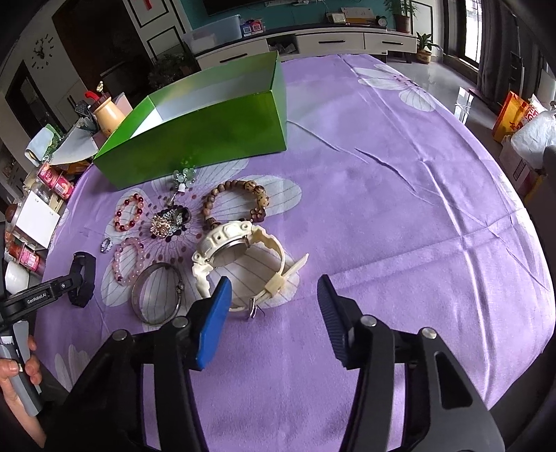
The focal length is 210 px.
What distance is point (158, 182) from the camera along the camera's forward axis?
256 millimetres

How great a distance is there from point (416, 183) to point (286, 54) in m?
1.861

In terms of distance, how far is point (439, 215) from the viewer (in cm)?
14.6

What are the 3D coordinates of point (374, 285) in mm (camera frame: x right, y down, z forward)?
(70, 41, 134)

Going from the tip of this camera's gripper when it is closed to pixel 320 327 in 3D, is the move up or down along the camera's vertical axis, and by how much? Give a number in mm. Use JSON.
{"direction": "down", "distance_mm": 31}

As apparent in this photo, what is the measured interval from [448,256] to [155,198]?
31.4cm

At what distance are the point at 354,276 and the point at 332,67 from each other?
442 millimetres

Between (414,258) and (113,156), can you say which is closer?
(414,258)

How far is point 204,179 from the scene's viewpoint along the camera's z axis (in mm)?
233

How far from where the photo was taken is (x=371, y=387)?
0.043 m

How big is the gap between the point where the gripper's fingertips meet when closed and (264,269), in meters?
0.032

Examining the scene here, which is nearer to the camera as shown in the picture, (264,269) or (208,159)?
(264,269)

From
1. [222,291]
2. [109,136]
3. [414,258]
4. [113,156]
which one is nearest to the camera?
[222,291]

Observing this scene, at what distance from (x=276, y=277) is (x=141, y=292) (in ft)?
0.462

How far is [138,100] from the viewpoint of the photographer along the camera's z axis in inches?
91.89

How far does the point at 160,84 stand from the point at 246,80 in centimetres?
185.8

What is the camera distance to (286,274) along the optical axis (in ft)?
0.456

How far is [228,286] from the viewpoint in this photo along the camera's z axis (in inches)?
4.30

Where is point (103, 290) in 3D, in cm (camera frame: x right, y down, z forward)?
(-20.3, 7.6, 18.4)

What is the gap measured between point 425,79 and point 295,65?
5.655 feet

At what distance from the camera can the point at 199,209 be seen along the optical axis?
21.0 centimetres

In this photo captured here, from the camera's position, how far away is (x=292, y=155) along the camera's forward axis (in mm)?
220

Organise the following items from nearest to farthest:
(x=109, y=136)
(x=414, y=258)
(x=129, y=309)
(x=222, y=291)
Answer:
(x=222, y=291) → (x=414, y=258) → (x=129, y=309) → (x=109, y=136)

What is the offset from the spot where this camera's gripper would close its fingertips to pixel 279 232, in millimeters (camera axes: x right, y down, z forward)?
(3, -32, 45)

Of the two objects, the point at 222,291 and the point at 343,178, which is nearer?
the point at 222,291

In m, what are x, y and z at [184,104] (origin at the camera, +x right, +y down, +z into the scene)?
(-0.183, -0.246, 0.353)

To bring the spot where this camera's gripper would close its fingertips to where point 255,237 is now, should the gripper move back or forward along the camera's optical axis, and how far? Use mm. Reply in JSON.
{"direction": "forward", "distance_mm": 23}
